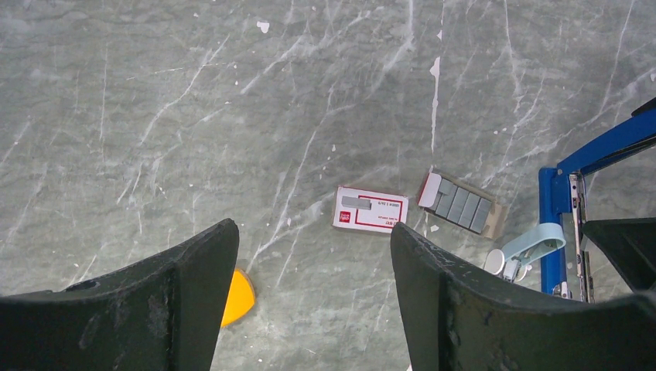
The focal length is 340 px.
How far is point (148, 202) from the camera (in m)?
0.301
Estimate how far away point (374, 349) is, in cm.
32.3
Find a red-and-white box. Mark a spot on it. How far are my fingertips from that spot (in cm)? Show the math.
Where the fingertips would meet: at (313, 226), depth ~ 14.9 cm
Red-and-white box: at (370, 209), depth ~ 31.2 cm
Ahead = object depth - fingertip depth = 31.2 - 14.9 = 16.3 cm
Right of the fingertips ~ 4.7 cm
Down from the fingertips ~ 0.3 cm
Straight-line distance = sqrt(ahead**2 + right**2 + down**2) = sqrt(16.3**2 + 4.7**2 + 0.3**2) = 17.0 cm
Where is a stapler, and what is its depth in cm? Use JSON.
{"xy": [562, 197], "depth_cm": 33.3}
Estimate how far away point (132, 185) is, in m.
0.300
